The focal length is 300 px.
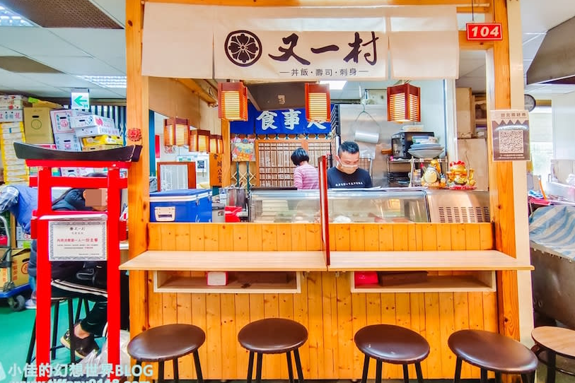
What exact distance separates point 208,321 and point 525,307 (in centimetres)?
255

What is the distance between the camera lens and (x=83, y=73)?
14.4ft

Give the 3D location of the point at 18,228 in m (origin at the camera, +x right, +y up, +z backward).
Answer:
(-3.98, -0.55, -4.34)

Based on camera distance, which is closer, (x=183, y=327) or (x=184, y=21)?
(x=183, y=327)

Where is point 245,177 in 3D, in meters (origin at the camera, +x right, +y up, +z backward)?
(-0.93, 0.31, -6.61)

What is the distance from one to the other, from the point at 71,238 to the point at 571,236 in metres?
4.26

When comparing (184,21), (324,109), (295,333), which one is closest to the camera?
(295,333)

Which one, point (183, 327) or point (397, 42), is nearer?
point (183, 327)

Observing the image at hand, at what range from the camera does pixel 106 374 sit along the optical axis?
2.12m

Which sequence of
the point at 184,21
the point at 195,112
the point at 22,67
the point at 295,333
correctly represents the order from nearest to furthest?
1. the point at 295,333
2. the point at 184,21
3. the point at 22,67
4. the point at 195,112

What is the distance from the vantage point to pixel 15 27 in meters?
3.01

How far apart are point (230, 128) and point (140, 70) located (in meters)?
4.00

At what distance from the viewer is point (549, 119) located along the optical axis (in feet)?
23.8

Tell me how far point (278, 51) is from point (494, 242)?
2293 mm

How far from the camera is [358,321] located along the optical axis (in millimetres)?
2440

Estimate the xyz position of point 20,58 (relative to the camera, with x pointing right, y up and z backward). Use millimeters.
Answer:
(-3449, 1720, -3784)

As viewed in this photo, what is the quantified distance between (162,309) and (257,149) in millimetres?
4476

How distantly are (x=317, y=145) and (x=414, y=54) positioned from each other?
4164 millimetres

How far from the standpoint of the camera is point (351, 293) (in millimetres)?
2450

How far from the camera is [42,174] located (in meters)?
1.98

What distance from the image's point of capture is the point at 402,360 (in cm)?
159

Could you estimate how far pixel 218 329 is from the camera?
7.99ft
